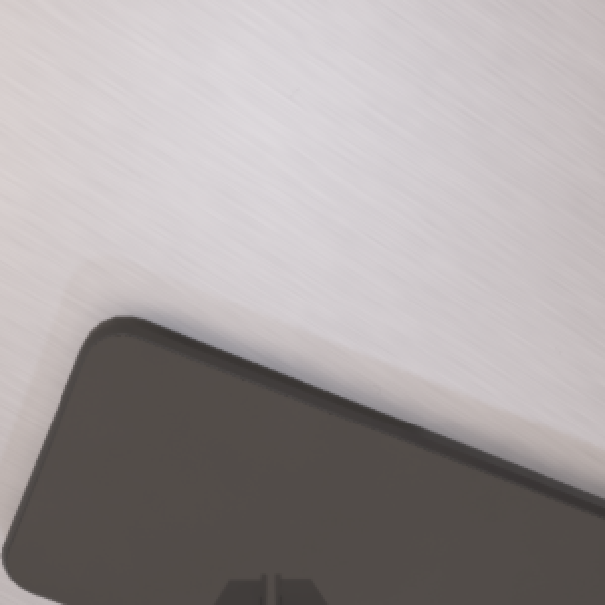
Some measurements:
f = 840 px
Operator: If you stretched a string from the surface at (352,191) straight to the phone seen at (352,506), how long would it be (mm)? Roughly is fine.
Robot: approx 75 millimeters
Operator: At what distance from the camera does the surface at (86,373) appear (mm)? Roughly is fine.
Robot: Depth: 190 millimeters.
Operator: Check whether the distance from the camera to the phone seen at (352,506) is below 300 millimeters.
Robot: Yes
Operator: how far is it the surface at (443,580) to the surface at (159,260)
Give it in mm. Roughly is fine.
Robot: Looks like 104 millimeters.
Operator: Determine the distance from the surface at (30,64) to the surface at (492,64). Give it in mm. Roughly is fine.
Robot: ~99 millimeters
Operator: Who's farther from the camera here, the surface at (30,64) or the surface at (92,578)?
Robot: It would be the surface at (92,578).
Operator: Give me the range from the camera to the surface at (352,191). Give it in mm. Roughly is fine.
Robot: Estimated at 186 millimeters.
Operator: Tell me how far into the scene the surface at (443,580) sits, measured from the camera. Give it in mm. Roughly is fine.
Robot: Looks like 214 millimeters.
